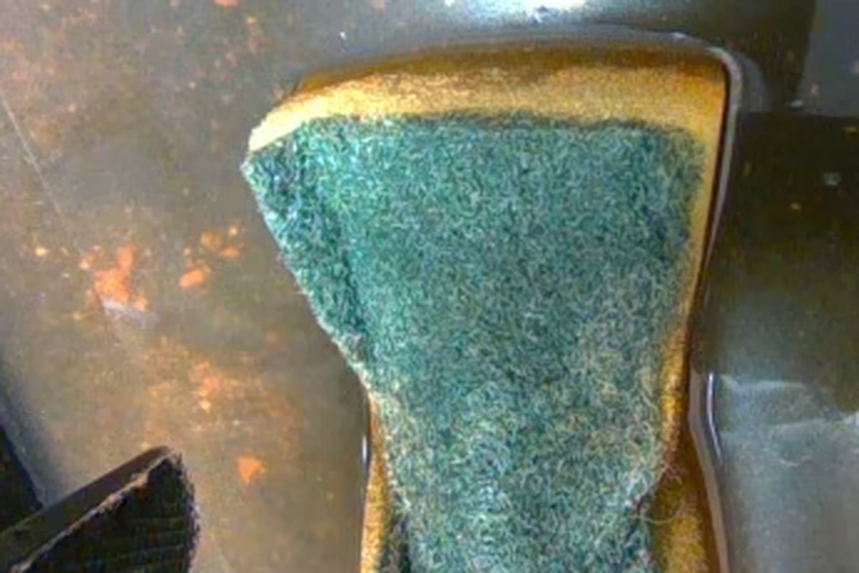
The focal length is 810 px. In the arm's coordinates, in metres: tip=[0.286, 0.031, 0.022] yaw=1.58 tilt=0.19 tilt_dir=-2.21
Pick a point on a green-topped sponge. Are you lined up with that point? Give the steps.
Green-topped sponge: pixel (521, 302)
Going straight down, the gripper lands at: (534, 492)
Gap right in the picture: about -0.002 m
Gap up in the picture: about 0.024 m
Picture right, in the arm's axes = (cos(yaw), sin(yaw)) = (cos(1.58), sin(1.58)) = (-0.009, 1.000)
Picture up, in the arm's axes = (-sin(yaw), cos(yaw)) = (-1.000, -0.009)
Move = gap right * picture right + gap up * picture up = -0.002 * (-0.009, 1.000) + 0.024 * (-1.000, -0.009) = (-0.024, -0.002) m
New position = tip + move = (0.286, 0.031) + (-0.024, -0.002) = (0.262, 0.029) m
Length of the move = sqrt((-0.024)^2 + (-0.002)^2) = 0.024 m
Lined up (within 0.02 m)? 0.024 >= 0.02, so no
